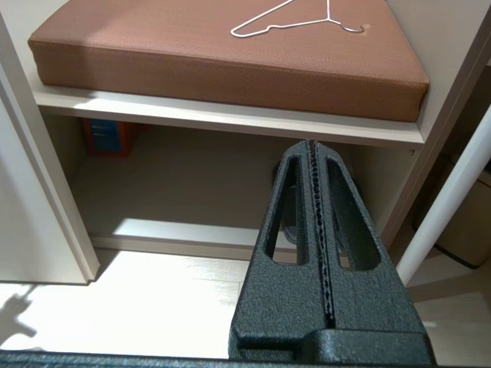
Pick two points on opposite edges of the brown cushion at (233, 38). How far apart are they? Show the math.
Actual span ≈ 66.0 cm
Endpoints: (47, 20), (416, 57)
Span in the image = √((416 - 47)² + (57 - 20)²) = 371 px
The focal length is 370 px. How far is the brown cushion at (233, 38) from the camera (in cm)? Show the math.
Distance = focal length · actual span / span in the image = 370 · 66.0 / 371 = 65.8 cm
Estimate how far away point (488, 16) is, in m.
0.49
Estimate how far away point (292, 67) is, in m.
0.61
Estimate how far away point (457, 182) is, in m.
0.59
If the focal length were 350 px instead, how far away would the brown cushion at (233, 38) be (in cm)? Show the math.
Distance = focal length · actual span / span in the image = 350 · 66.0 / 371 = 62.3 cm
